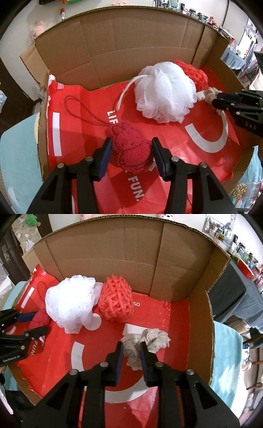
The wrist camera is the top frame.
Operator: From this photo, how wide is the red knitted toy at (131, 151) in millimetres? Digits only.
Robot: 40
